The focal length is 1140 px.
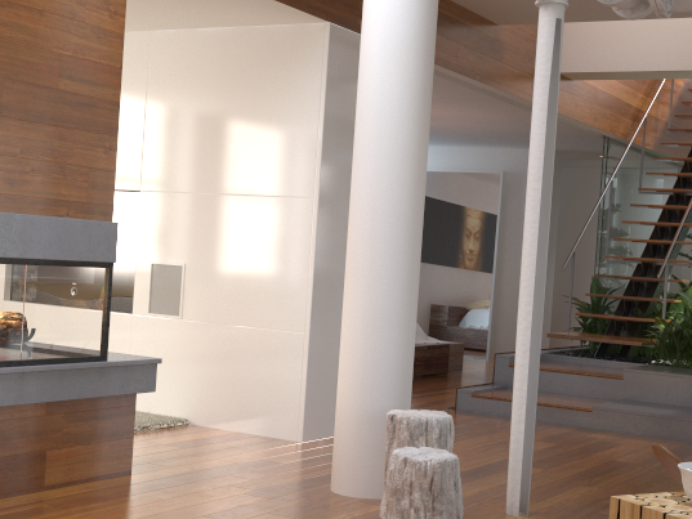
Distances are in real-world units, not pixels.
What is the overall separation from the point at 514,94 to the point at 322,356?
2908mm

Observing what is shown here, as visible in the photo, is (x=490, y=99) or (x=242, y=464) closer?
(x=242, y=464)

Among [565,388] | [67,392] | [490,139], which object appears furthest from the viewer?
[490,139]

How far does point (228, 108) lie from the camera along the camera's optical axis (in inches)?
258

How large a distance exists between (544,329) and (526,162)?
189 centimetres

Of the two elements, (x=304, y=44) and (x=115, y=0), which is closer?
(x=115, y=0)

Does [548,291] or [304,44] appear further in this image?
[548,291]

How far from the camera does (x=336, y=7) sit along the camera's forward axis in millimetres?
6239

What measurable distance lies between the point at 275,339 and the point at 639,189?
5.29 metres

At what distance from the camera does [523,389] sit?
15.2 feet

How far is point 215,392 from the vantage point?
6.53 m

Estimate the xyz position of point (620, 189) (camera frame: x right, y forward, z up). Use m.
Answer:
(2.60, 10.66, 0.66)

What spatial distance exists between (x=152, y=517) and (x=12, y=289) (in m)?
1.02

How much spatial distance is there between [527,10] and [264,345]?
2873 millimetres

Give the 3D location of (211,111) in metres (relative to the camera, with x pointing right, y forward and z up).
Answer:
(-0.76, 6.61, 0.84)

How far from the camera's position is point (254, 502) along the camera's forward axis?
4652 mm

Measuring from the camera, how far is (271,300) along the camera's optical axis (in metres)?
6.35

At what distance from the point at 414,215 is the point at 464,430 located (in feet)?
8.12

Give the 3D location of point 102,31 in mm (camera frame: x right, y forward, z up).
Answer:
(-992, 4807, 933)

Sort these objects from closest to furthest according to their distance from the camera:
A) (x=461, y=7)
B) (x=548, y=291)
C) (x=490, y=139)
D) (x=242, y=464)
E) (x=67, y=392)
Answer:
(x=67, y=392)
(x=242, y=464)
(x=461, y=7)
(x=490, y=139)
(x=548, y=291)

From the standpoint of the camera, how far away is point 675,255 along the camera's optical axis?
9.88m

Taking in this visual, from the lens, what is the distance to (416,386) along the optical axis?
30.4ft

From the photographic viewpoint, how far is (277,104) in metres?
6.37
